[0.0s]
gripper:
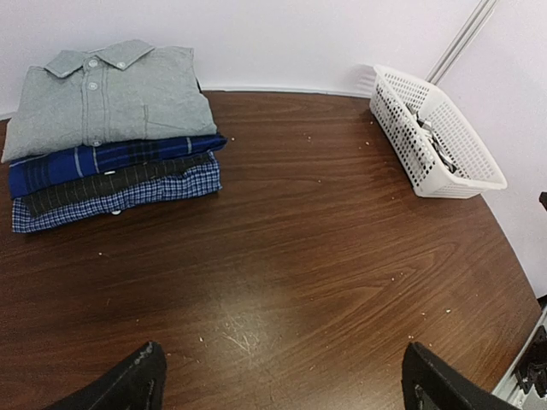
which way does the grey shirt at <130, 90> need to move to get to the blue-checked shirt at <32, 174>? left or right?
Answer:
left
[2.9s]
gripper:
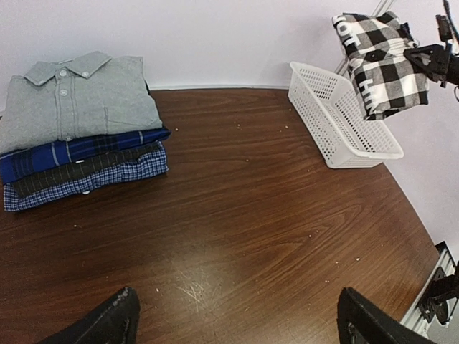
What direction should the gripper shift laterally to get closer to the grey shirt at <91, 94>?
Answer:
left
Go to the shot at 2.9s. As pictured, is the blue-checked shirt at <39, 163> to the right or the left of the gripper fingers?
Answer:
left
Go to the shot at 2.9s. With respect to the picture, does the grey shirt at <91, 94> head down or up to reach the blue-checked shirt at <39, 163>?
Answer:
down
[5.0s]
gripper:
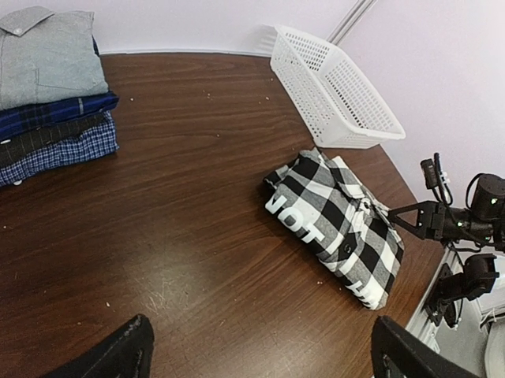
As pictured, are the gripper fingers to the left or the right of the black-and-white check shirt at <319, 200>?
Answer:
left
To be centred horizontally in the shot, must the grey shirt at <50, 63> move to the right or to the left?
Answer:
right
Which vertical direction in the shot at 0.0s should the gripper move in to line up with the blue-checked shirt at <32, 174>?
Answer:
up
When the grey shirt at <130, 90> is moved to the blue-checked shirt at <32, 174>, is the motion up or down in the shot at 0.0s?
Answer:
down
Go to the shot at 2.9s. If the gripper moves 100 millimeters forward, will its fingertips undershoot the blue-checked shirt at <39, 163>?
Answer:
yep
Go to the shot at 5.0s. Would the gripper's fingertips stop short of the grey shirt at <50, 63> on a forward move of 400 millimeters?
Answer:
nope
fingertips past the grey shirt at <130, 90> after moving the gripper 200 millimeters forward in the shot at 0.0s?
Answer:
nope
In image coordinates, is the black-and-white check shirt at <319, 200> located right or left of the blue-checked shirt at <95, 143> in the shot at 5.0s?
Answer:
right
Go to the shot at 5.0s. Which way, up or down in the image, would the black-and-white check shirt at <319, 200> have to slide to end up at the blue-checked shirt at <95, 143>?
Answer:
up
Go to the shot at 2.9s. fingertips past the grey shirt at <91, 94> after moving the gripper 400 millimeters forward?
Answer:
yep
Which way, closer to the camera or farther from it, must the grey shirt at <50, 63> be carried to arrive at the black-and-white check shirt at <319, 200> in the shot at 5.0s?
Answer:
farther
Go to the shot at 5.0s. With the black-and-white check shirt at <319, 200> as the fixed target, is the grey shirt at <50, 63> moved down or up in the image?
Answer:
down
